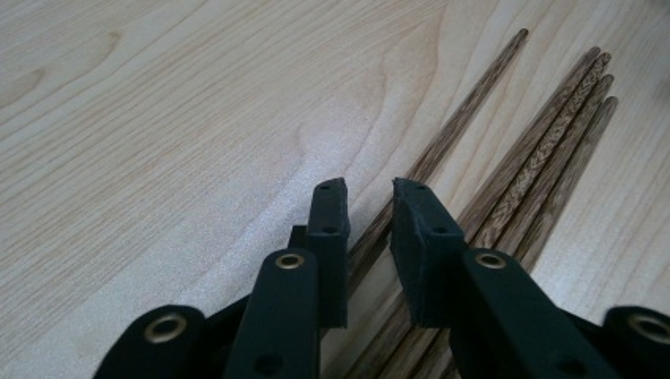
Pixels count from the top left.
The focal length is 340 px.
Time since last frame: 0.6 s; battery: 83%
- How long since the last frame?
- It has been 0.6 s since the last frame.
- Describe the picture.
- A black two-jaw gripper is held over several brown wooden chopsticks on a light wood-grain surface, with one chopstick apart from the rest.
- Between the single separated chopstick at column 443, row 142 and the point at column 57, row 18, which is nearer the lens?
- the single separated chopstick at column 443, row 142
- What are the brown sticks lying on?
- A light wooden surface
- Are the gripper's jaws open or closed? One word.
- Open
